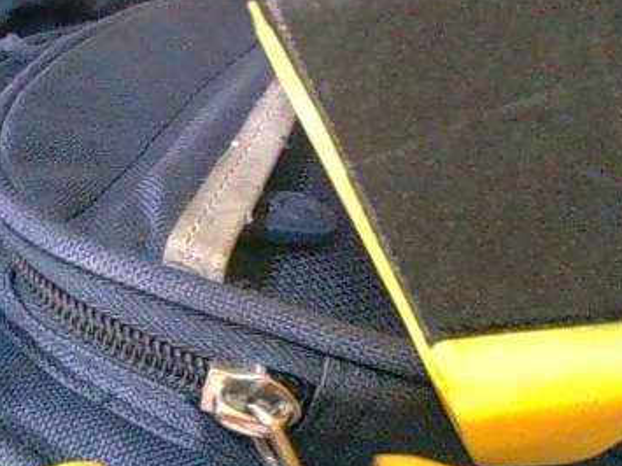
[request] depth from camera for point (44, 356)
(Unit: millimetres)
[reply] 106 mm.
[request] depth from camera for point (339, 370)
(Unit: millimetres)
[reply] 95 mm.
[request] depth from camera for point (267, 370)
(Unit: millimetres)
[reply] 95 mm.
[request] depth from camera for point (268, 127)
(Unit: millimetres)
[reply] 126 mm.
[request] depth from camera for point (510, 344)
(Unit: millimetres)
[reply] 64 mm.
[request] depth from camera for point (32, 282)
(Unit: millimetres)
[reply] 105 mm.
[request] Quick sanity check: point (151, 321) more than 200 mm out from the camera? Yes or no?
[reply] No.
